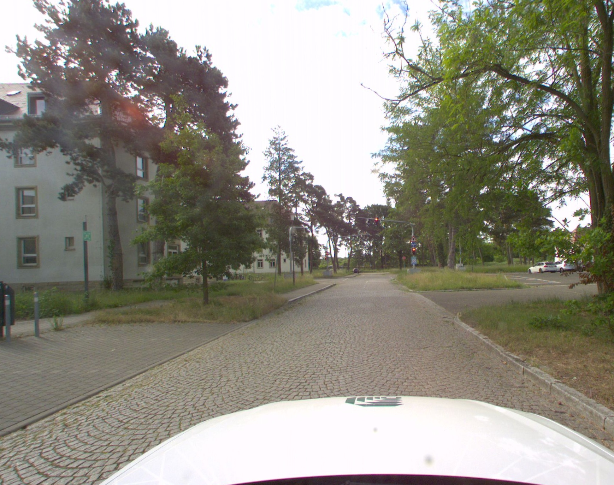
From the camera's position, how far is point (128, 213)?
29.5 metres

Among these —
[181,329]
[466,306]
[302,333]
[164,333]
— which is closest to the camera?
[302,333]

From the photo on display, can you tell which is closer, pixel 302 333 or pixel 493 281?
pixel 302 333

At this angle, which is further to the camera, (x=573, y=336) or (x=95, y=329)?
(x=95, y=329)

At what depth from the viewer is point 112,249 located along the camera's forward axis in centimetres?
2347

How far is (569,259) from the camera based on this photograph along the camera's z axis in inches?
189

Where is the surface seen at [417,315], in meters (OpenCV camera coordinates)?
(3.41, 2.19, 9.91)

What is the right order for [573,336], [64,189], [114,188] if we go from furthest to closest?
1. [64,189]
2. [114,188]
3. [573,336]

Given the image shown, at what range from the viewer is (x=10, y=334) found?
1000 centimetres

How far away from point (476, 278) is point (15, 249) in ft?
104

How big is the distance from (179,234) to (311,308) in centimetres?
636

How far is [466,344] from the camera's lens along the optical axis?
617cm

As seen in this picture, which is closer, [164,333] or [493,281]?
[164,333]

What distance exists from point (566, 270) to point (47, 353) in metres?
10.4

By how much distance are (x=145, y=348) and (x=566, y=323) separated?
881cm

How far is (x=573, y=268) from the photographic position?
17.4 feet

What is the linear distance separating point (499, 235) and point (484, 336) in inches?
1369

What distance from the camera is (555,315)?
19.1 ft

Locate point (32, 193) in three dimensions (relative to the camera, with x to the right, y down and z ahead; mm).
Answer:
(-19791, -3420, 30057)

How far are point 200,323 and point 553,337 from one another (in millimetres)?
9764

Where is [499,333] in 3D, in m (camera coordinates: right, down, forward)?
(3.76, 1.74, 6.02)

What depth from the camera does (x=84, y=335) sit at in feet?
32.6

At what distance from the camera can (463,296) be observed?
14.6 metres
